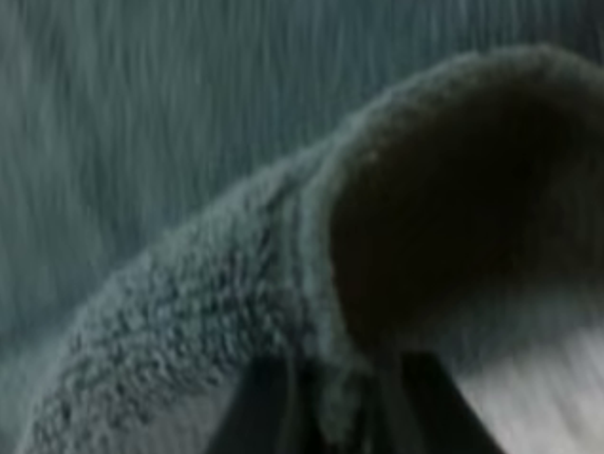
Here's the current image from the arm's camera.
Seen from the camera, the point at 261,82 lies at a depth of 15.5 cm.
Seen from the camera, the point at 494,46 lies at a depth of 12.8 cm.
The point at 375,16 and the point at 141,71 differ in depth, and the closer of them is the point at 375,16.
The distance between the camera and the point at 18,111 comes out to 19.6 cm.
